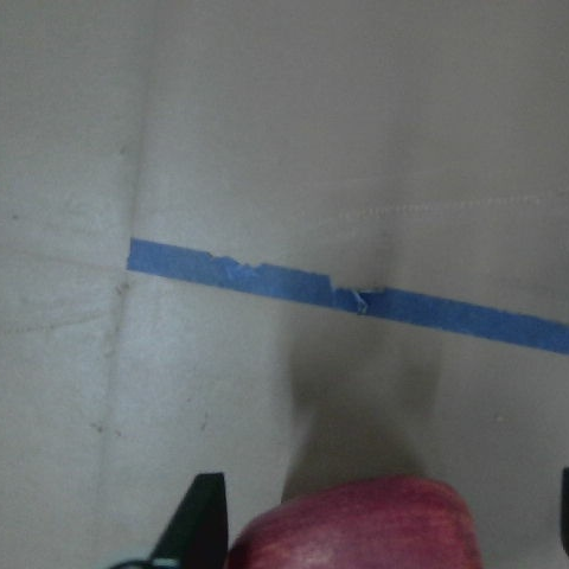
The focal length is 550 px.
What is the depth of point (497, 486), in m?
0.174
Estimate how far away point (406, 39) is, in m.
0.140
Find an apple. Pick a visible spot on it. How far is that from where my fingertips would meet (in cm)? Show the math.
Where the fingertips would meet: at (390, 482), depth: about 16.0 cm
Apple: at (392, 522), depth: about 13.9 cm
Forward = object depth - fingertip depth = 13.9 - 16.0 = -2.1 cm
Right of the fingertips: about -0.1 cm
Down from the fingertips: about 0.2 cm
Straight-line distance = sqrt(forward^2 + right^2 + down^2) = sqrt((-2.1)^2 + (-0.1)^2 + 0.2^2) = 2.1 cm
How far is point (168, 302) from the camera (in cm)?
16.1
